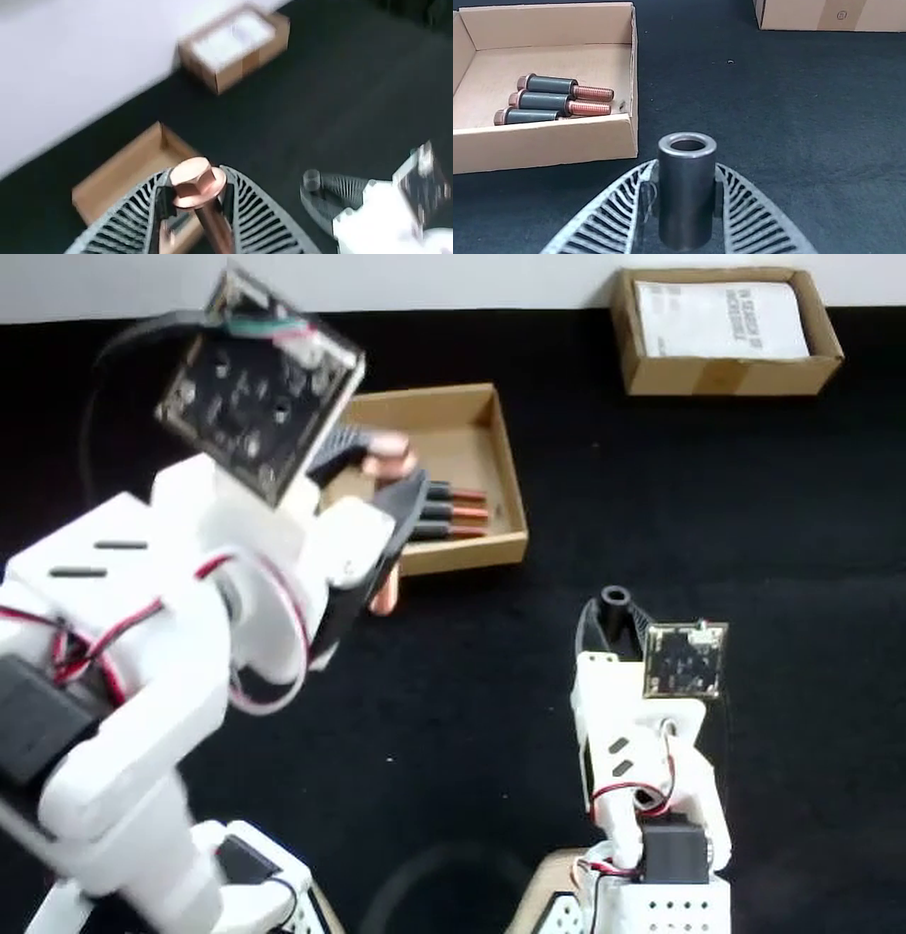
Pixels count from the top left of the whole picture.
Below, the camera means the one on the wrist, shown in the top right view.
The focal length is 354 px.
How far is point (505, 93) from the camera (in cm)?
31.3
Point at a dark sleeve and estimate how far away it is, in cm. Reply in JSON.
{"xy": [685, 197], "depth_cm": 11.8}
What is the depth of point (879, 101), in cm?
30.9
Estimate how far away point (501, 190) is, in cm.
25.2
